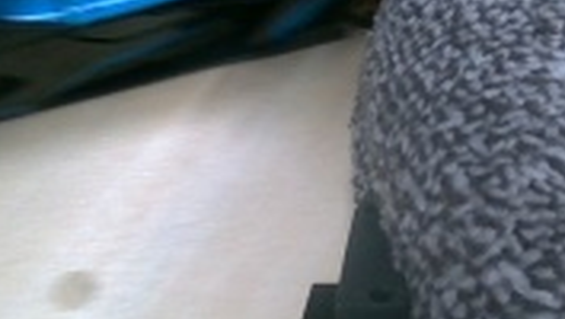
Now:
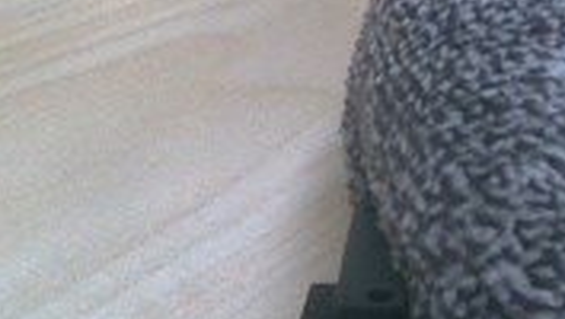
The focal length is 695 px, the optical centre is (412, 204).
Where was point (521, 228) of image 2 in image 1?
moved
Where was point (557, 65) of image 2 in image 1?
moved
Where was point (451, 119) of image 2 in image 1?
moved
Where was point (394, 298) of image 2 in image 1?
on the gripper
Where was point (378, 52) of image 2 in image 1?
moved
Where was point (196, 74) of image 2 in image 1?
out of view
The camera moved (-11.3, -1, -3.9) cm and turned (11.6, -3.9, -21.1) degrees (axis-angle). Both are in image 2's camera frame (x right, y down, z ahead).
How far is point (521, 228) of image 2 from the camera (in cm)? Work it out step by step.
Match in image 1: it moved, so can't triangulate
Depth by eye ≈ 7.2 cm
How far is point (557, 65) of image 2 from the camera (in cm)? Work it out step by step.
Match in image 1: it moved, so can't triangulate
Depth by eye ≈ 8.0 cm
